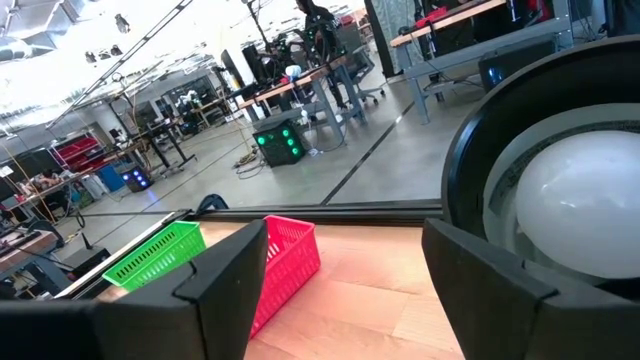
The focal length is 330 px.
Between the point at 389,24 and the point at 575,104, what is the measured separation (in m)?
5.356

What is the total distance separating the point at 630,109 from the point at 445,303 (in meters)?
0.126

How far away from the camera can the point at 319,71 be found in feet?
11.155

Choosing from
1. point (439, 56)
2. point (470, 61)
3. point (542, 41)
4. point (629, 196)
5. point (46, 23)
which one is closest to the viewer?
point (629, 196)

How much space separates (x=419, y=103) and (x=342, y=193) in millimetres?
1283

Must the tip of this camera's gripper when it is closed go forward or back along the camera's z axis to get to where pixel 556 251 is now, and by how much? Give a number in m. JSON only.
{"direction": "forward", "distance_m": 0.024}

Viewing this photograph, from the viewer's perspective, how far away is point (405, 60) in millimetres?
2983

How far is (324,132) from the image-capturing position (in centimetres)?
404.2

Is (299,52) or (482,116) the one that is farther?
(299,52)

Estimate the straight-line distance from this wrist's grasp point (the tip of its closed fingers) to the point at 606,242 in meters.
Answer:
0.098

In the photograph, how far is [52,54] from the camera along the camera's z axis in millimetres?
4418

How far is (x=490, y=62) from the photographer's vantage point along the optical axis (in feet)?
7.873

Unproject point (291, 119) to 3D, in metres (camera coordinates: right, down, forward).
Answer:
(-0.310, -0.666, 3.710)

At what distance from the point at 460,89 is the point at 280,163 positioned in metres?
2.187

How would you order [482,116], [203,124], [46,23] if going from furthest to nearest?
[203,124] → [46,23] → [482,116]

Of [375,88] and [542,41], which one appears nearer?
[542,41]

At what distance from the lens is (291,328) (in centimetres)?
33.6

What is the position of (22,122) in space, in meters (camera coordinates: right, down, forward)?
(-4.134, -0.770, 4.488)

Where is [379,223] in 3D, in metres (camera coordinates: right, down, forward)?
(0.081, 0.061, 0.431)

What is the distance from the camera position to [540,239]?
0.137 meters

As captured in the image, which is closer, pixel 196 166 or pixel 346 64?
pixel 346 64

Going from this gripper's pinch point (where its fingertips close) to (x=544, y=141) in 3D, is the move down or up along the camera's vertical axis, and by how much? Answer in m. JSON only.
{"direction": "up", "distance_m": 0.036}

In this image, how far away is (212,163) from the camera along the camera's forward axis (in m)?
5.226

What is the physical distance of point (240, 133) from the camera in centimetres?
584.6

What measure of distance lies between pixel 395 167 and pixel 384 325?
92.22 inches

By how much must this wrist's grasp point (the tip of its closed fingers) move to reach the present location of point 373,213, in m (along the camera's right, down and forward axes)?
(0.063, 0.030, 0.328)

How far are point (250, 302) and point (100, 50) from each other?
19.257 ft
